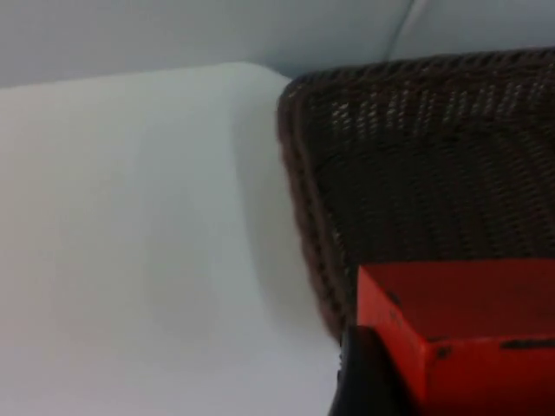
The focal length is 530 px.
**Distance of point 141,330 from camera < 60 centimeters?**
Yes

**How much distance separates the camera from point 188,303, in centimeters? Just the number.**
35.9

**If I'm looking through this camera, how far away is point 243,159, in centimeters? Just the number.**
40.8

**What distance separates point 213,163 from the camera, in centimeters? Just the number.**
40.3

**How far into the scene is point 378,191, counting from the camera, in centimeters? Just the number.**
39.2

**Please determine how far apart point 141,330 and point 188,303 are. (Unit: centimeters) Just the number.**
3.4

